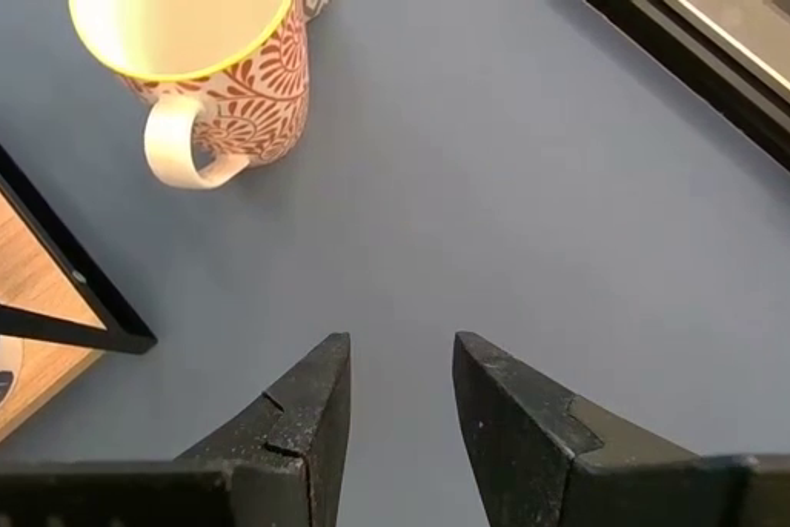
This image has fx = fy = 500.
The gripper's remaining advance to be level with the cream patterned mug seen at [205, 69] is 3.8in.
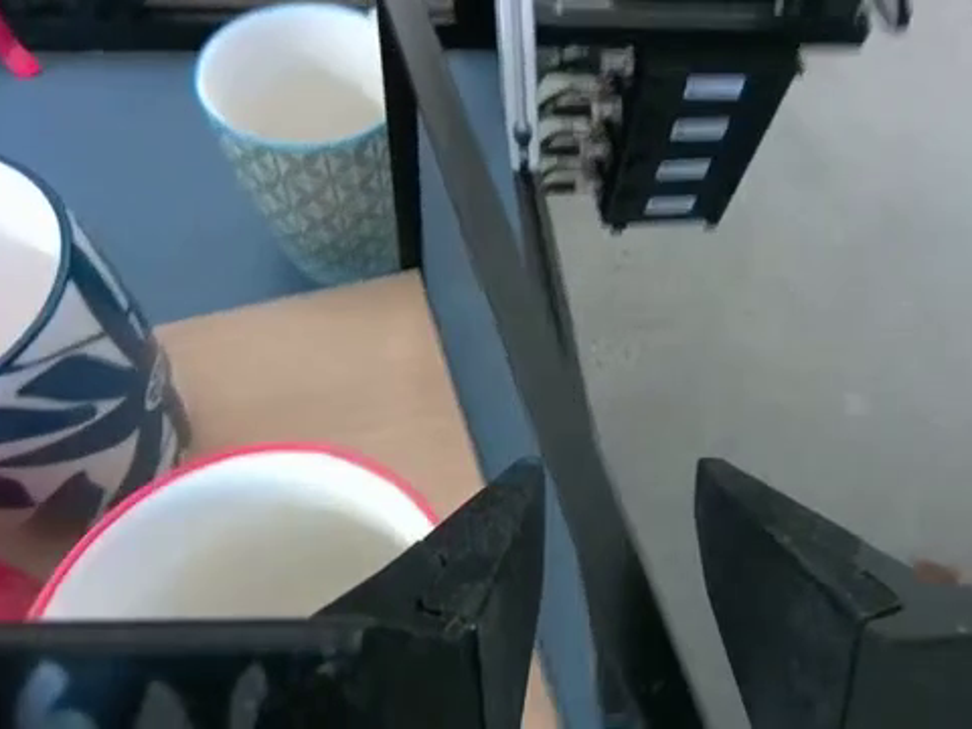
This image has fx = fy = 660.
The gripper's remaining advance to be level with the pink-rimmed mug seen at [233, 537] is 1.0in.
